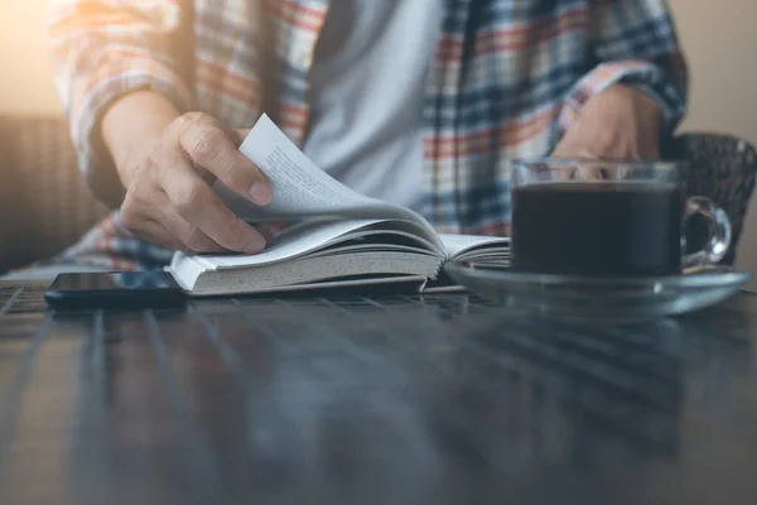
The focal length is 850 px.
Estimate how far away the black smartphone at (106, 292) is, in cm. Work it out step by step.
Edge pixels: (45, 294), (183, 290)
Real size across the line of sight ≈ 9.4 cm
Size in the image = √((183 - 45)² + (294 - 290)²) = 138 px
Depth = focal length · real size / size in the image = 850 · 9.4 / 138 = 57.9 cm
